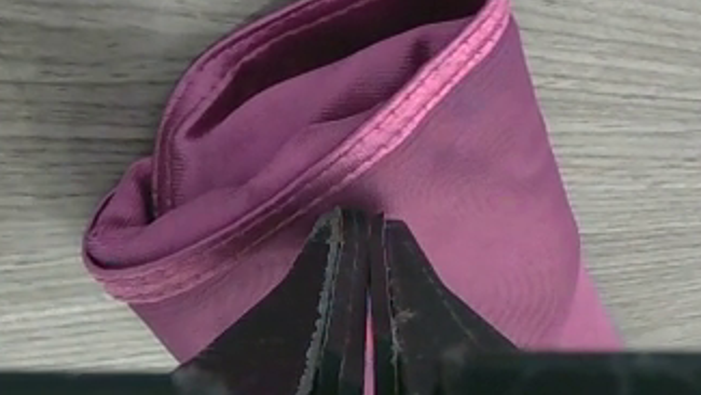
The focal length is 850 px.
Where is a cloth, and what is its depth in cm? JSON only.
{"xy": [378, 96], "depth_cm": 14.8}
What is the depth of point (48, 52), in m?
0.140
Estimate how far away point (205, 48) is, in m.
0.155
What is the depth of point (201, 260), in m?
0.138
